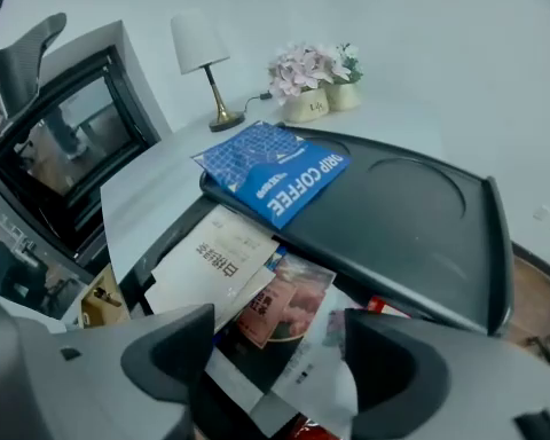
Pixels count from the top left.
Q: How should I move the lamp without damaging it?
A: Hold it by its stem or base rather than the shade, and mind the cord.
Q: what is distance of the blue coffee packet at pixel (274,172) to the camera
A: 12.9 cm.
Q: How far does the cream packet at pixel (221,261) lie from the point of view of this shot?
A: 13.7 cm.
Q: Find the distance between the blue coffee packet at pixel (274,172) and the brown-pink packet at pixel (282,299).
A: 9.6 cm.
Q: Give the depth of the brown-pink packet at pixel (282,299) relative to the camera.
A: 12.0 cm.
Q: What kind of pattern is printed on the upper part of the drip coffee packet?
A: A grid of thin pale lines
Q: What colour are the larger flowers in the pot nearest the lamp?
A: Pale pink
